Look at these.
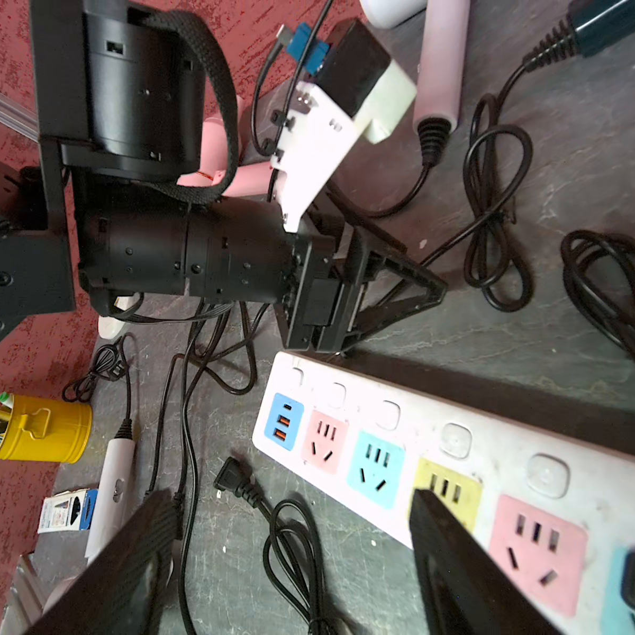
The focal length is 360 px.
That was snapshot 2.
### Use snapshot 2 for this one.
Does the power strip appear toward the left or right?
Right.

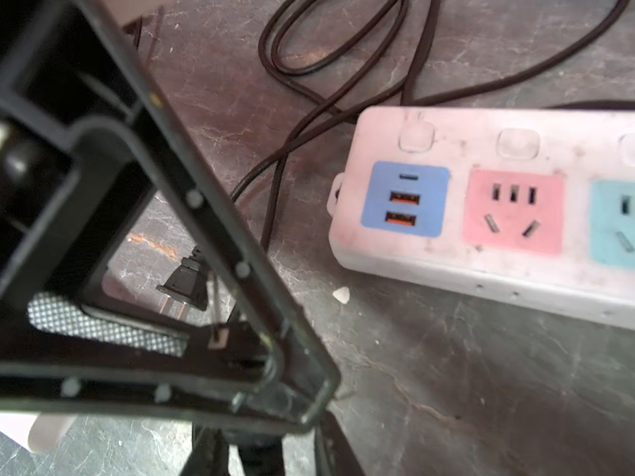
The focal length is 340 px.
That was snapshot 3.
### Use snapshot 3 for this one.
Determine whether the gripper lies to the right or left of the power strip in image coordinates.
Left.

